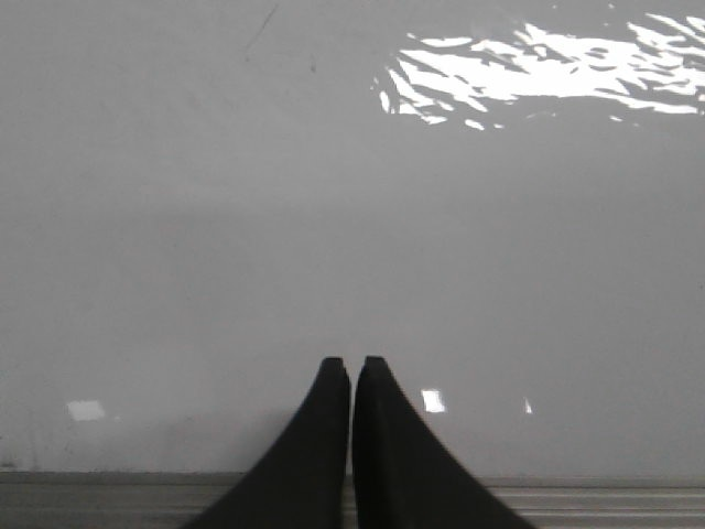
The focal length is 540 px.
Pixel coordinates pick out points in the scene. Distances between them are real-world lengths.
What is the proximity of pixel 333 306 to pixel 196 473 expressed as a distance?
0.183 ft

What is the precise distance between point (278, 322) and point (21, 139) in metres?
0.092

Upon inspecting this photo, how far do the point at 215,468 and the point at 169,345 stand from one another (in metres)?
0.036

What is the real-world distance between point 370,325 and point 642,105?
0.324 ft

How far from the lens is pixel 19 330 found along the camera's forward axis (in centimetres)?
15.6

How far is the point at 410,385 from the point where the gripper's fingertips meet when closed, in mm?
37

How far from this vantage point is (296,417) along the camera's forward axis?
0.086m

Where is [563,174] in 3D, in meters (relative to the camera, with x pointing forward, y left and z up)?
(0.154, -0.059, 0.019)

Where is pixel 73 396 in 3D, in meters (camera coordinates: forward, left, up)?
(0.153, 0.078, -0.043)

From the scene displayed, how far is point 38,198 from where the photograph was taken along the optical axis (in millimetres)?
159

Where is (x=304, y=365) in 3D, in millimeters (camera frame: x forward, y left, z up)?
(150, 13, -34)

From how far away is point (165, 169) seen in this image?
0.520ft

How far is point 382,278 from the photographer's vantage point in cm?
15.3

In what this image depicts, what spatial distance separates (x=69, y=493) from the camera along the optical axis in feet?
0.461

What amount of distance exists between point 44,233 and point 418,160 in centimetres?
11.0

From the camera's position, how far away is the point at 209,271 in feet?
0.510

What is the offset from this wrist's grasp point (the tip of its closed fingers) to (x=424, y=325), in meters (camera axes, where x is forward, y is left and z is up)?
(0.035, -0.020, 0.010)

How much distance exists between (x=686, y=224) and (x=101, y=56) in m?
0.172

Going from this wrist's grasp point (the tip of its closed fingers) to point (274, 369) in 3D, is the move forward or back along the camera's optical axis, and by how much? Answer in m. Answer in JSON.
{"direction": "forward", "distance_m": 0.035}

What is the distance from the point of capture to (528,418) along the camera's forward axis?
0.147m

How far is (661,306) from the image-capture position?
5.84 inches

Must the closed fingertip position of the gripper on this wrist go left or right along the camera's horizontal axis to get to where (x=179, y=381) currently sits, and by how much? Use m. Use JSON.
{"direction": "left", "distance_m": 0.048}
